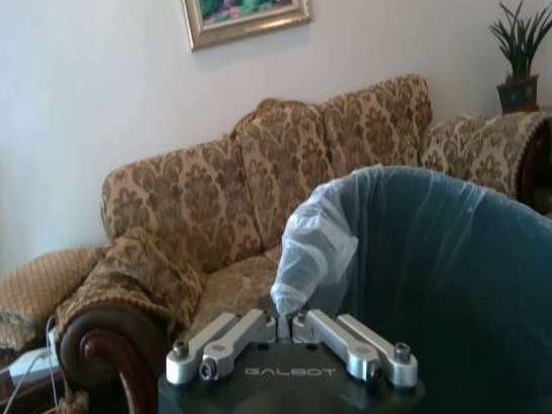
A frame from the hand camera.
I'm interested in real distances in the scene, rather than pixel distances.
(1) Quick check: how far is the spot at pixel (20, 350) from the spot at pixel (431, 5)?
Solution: About 2.97 meters
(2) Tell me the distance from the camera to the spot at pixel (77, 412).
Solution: About 1.10 meters
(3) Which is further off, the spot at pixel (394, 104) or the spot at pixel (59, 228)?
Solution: The spot at pixel (394, 104)
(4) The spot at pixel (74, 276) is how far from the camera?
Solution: About 1.47 meters
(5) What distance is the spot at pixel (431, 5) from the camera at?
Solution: About 2.49 meters
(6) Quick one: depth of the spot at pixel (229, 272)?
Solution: About 1.64 meters
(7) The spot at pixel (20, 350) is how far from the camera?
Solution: About 1.31 meters
